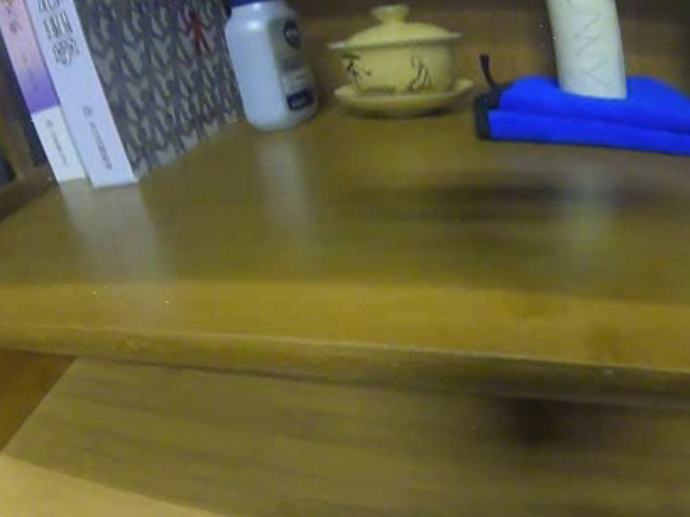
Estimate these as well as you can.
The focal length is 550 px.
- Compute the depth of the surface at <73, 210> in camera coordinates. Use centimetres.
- about 27.8 centimetres
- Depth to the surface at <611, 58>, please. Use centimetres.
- about 29.7 centimetres
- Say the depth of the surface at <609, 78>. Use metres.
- about 0.301 metres
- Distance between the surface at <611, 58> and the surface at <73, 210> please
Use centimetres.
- about 32.7 centimetres
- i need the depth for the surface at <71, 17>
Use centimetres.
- about 24.0 centimetres
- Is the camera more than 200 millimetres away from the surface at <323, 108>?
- yes
